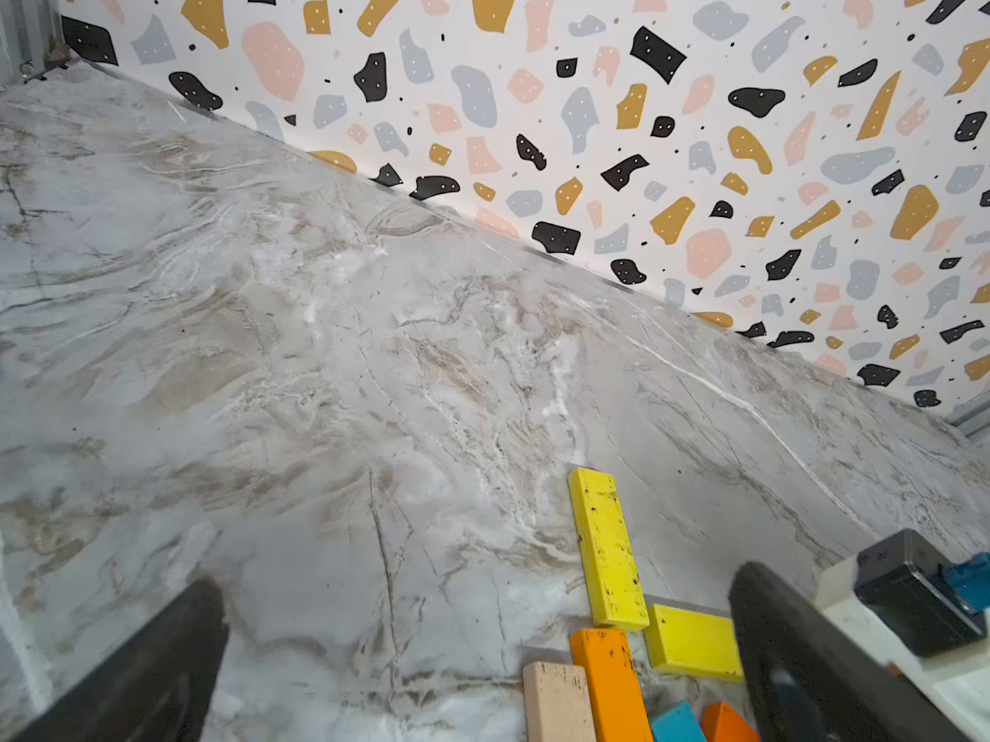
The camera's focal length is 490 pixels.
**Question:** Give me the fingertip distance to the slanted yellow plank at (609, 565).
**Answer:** About 9 in.

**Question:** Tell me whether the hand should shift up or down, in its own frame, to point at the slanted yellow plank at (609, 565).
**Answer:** Down.

